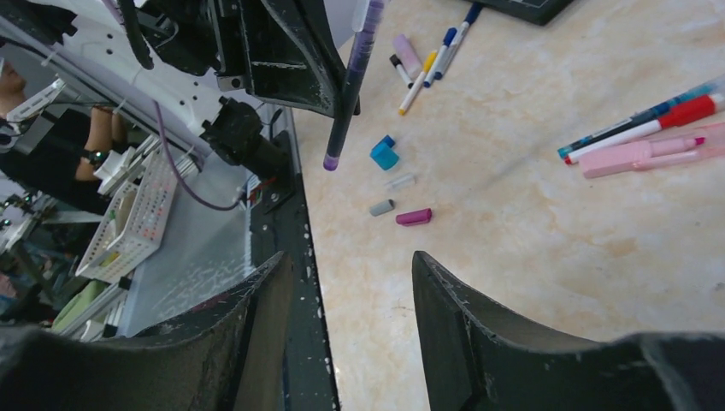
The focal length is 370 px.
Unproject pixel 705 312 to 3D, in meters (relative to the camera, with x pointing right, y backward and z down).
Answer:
(0.211, -0.225, 0.064)

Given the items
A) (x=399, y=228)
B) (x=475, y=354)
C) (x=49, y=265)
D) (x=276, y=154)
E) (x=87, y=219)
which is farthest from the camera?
(x=49, y=265)

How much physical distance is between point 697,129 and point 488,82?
8.72 inches

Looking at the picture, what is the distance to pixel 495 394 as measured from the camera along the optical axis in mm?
60

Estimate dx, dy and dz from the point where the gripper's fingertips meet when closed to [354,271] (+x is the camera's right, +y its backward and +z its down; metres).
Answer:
(-0.006, -0.280, 0.053)

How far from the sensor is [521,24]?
467mm

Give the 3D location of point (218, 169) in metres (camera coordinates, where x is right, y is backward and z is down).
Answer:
(-0.335, -0.855, -0.088)

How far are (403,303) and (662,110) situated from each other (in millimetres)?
274

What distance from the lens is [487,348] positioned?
64mm

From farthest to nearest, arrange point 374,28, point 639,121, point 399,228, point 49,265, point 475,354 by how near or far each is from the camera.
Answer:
1. point 49,265
2. point 399,228
3. point 639,121
4. point 374,28
5. point 475,354

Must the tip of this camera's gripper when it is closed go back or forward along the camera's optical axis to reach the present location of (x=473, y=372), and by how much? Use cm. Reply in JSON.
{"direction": "back", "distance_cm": 7.8}

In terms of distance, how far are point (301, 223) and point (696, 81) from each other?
453mm

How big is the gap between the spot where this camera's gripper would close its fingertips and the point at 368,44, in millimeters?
100

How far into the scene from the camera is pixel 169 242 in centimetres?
80.7

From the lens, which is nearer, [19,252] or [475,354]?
[475,354]

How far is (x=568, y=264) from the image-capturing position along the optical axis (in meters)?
0.29

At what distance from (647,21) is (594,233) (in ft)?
0.76

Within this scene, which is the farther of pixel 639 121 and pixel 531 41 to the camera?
pixel 531 41

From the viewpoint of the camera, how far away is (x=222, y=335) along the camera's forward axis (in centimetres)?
7.0

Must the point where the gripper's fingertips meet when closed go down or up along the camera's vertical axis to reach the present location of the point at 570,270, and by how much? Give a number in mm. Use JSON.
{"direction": "down", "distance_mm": 28}

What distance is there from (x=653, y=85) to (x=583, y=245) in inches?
6.32

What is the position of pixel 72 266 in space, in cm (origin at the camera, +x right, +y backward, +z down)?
(-263.0, -330.7, 52.9)

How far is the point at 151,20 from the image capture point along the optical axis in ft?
1.08

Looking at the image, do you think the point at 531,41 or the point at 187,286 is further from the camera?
the point at 187,286

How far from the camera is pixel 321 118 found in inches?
26.67

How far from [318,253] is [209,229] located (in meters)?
0.34

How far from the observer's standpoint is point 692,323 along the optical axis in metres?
0.23
